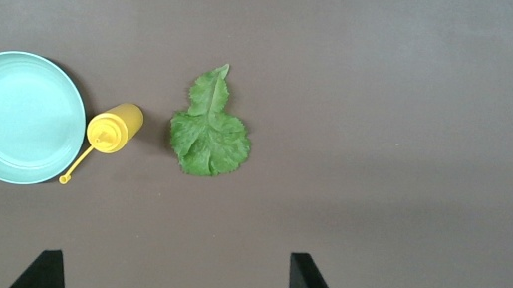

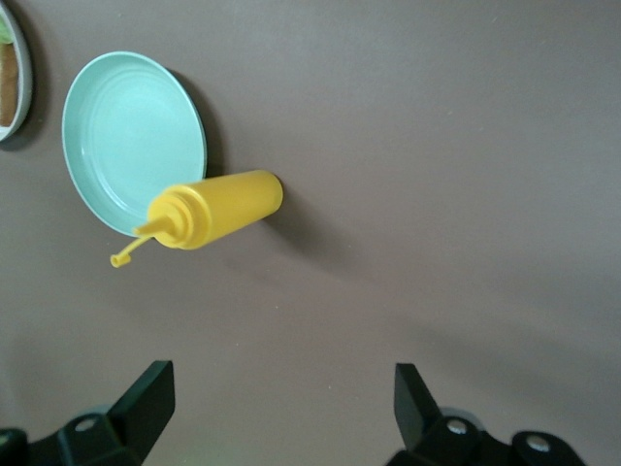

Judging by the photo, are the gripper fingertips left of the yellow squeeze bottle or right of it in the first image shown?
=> right
